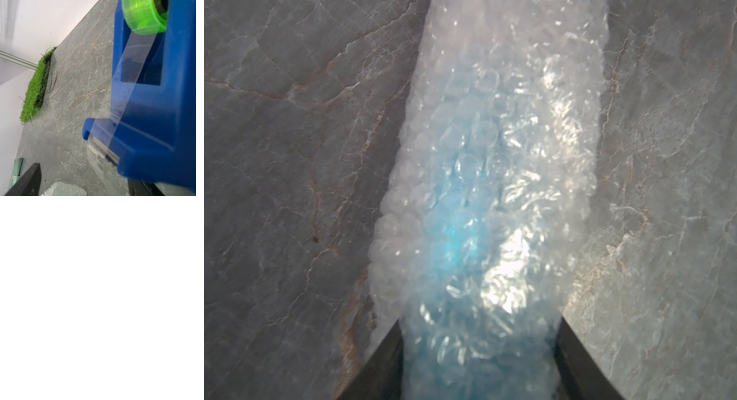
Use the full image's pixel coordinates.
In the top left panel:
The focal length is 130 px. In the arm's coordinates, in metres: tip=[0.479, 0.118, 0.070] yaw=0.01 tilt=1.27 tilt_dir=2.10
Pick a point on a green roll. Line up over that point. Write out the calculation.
Green roll: pixel (145, 7)
Spot straight below the gripper: (134, 174)
Gap right in the picture ≈ 0.076 m
Gap up in the picture ≈ 0.065 m
Picture right, in the arm's axes = (cos(yaw), sin(yaw)) = (cos(0.01), sin(0.01)) = (1.000, 0.010)
Picture up, in the arm's axes = (-sin(yaw), cos(yaw)) = (-0.010, 1.000)
Move = gap right × picture right + gap up × picture up = 0.076 × (1.000, 0.010) + 0.065 × (-0.010, 1.000) = (0.075, 0.066) m
Target = tip + move = (0.479, 0.118) + (0.075, 0.066) = (0.554, 0.184) m
Distance to move = √(0.075² + 0.066²) = 0.100 m
Lined up already (within 0.02 m)? 0.100 ≥ 0.02, so no
